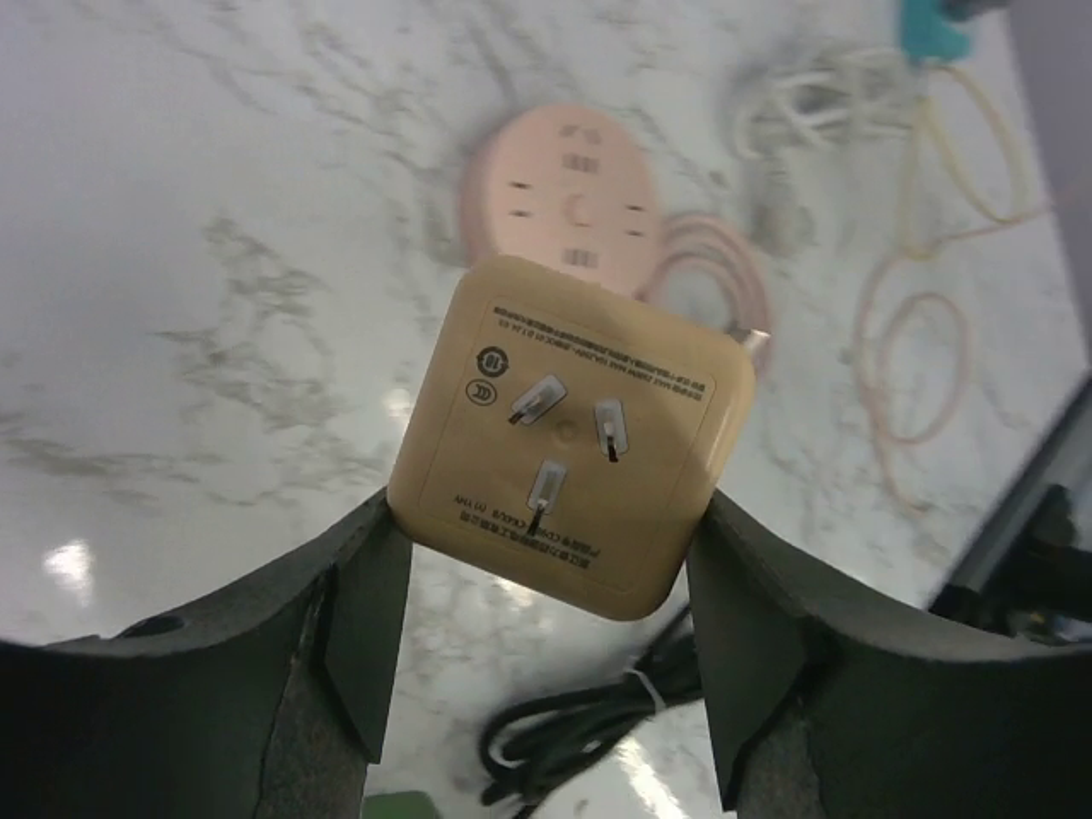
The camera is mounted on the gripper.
Suppose we store range-from-camera for the round pink power strip near <558, 195> and the tan square plug near <577, 418>. Which gets the minimum of the two ranges, the tan square plug near <577, 418> or the round pink power strip near <558, 195>?
a. the tan square plug
b. the round pink power strip
a
A curtain is raised over the photo from its bottom edge. Which of the round pink power strip near <558, 195> or the tan square plug near <577, 418> gets covered first?
a. the tan square plug
b. the round pink power strip
a
If pixels are streamed from the bottom row upward, does the tan square plug near <577, 418> arrive after the round pink power strip near <558, 195>?
a. no
b. yes
a
